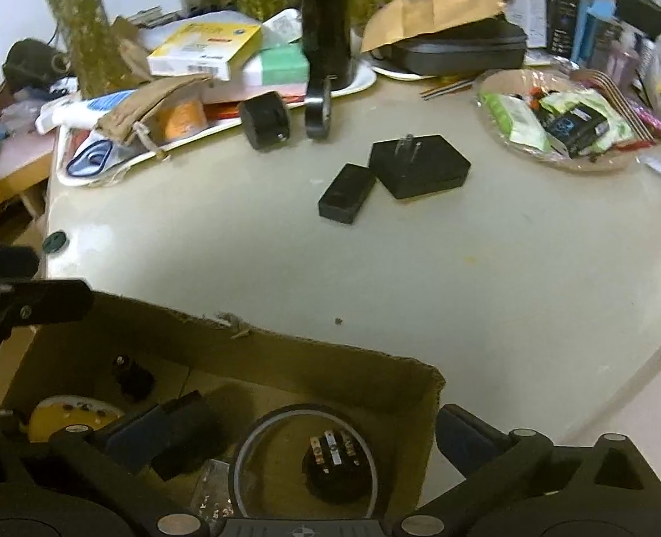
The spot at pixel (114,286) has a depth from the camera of 32.9 centimetres.
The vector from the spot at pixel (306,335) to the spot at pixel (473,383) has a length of 12.4 centimetres.
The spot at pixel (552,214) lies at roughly 37.3 centimetres from the camera.
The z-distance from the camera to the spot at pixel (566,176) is 41.1 centimetres.
